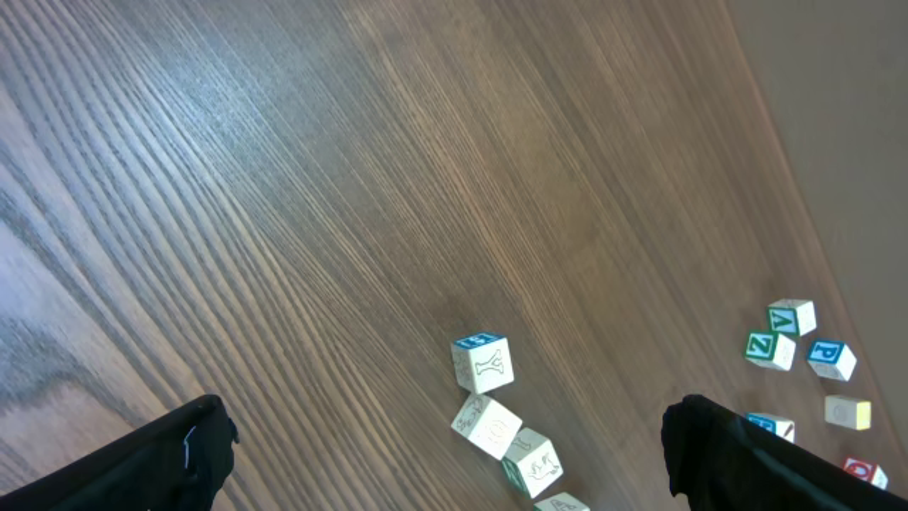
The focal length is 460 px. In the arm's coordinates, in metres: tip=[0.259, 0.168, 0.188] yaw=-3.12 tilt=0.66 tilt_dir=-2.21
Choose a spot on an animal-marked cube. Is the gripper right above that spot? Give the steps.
Animal-marked cube: pixel (484, 369)
Spot straight below the gripper: (309, 325)
Gap right in the image ~ 0.105 m
Gap up in the image ~ -0.029 m
Image right, in the arm's axes = (cos(yaw), sin(yaw)) = (cos(-3.12), sin(-3.12)) = (-1.000, -0.022)
Image up, in the arm's axes = (-sin(yaw), cos(yaw)) = (0.022, -1.000)
Move = gap right * image right + gap up * image up = 0.105 * (-1.000, -0.022) + (-0.029) * (0.022, -1.000) = (-0.106, 0.027) m
Goal = tip + move = (0.259, 0.168) + (-0.106, 0.027) = (0.153, 0.195) m
Distance to move = sqrt((-0.106)**2 + 0.027**2) = 0.109 m
Lined up (within 0.02 m)? 0.109 >= 0.02, so no
